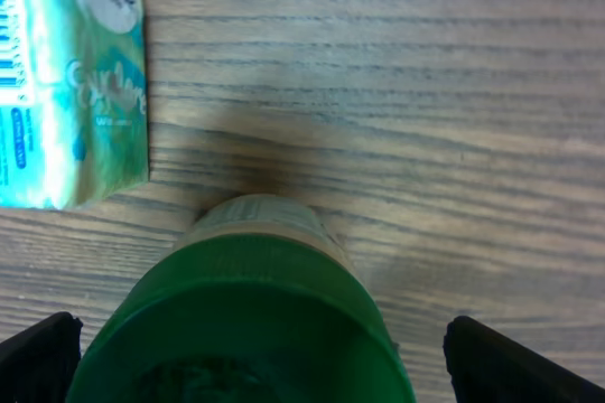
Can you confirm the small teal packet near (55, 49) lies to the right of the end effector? no
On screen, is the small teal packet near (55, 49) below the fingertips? No.
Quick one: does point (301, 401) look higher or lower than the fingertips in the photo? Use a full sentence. Point (301, 401) is lower in the photo.
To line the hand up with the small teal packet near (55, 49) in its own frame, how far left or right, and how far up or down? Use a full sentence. In the gripper frame, pointing the fingers straight at the small teal packet near (55, 49) calls for a shift of 2.1 inches to the left and 2.7 inches up.
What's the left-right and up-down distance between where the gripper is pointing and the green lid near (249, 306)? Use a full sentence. For a straight-on approach to the green lid near (249, 306), shift the end effector 0.1 inches to the left and 1.1 inches up.
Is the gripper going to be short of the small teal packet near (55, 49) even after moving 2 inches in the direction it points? no
